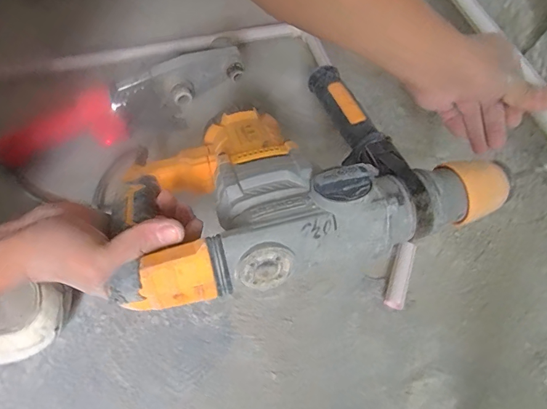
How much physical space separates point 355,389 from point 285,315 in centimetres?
10.3

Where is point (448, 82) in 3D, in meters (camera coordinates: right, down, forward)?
(0.155, -0.108, 0.330)

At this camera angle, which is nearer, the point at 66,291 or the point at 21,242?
the point at 21,242

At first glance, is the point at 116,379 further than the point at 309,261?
Yes

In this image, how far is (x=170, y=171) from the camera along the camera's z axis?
0.396 metres

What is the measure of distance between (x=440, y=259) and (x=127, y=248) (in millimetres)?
353

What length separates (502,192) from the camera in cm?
33.5

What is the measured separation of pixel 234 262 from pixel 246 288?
167mm

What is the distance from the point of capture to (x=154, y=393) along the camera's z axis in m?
0.385

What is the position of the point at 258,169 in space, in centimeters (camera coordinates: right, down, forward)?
(-1.3, -3.2, 33.7)

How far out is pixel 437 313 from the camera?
1.380ft

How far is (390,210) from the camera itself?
0.298 m

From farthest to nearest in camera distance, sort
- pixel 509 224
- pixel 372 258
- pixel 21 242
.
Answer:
pixel 509 224, pixel 372 258, pixel 21 242

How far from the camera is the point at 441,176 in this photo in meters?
0.327

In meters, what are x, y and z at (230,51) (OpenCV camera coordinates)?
(-0.058, -0.206, 0.505)

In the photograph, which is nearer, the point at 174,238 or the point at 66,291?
the point at 174,238

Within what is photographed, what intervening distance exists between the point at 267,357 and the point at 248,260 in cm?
16.8

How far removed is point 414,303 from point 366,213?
0.191 m

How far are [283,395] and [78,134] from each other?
422 millimetres

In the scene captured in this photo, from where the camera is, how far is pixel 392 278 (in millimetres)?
426

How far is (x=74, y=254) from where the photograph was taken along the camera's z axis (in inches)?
10.68

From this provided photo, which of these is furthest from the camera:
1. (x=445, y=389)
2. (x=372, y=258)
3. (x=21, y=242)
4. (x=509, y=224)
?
(x=509, y=224)

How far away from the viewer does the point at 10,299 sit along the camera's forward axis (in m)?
0.368
